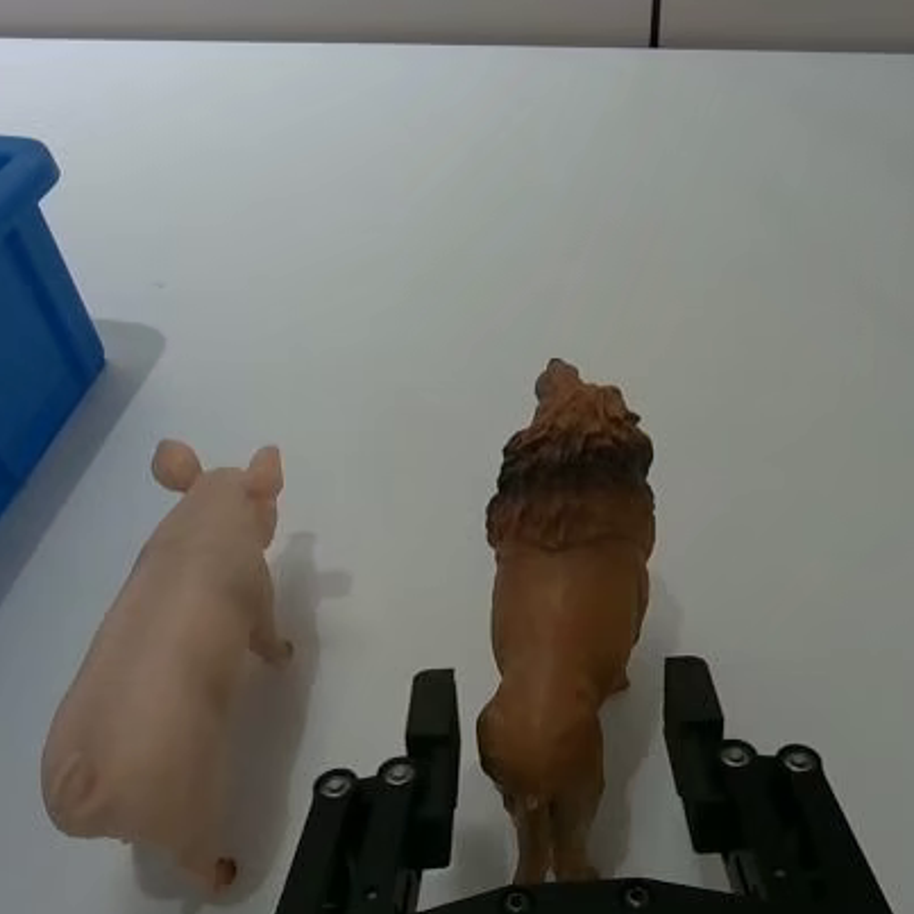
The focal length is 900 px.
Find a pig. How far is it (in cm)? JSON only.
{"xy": [180, 652], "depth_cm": 17.0}
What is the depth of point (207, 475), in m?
0.209
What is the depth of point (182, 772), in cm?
16.2
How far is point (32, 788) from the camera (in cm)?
19.7
